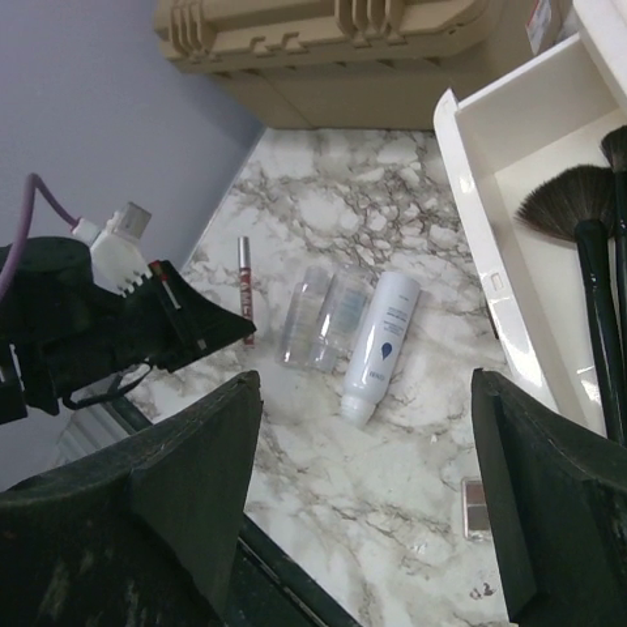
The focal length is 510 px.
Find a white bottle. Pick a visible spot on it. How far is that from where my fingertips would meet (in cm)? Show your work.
Where the fingertips would meet: pixel (367, 384), depth ≈ 14.9 cm
White bottle: pixel (376, 349), depth ≈ 50.0 cm
Ahead = object depth - fingertip depth = 50.0 - 14.9 = 35.1 cm
Right of the fingertips ≈ -0.5 cm
Down from the fingertips ≈ 1.2 cm
Straight-line distance = √(ahead² + right² + down²) = √(35.1² + (-0.5)² + 1.2²) = 35.1 cm
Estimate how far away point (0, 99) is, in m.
0.580
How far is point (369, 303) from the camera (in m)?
0.573
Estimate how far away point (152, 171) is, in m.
0.735
